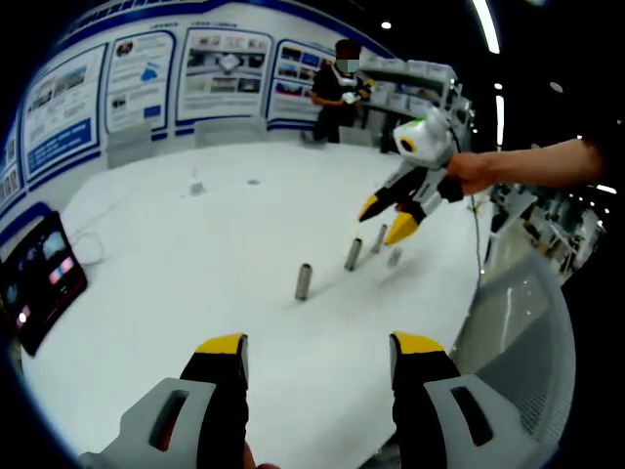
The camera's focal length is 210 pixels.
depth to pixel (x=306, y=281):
244 mm
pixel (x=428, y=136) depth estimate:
216 mm
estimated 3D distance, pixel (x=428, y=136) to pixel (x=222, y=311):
343 mm
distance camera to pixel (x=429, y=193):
240 mm
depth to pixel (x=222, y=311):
227 mm
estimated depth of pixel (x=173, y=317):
199 mm
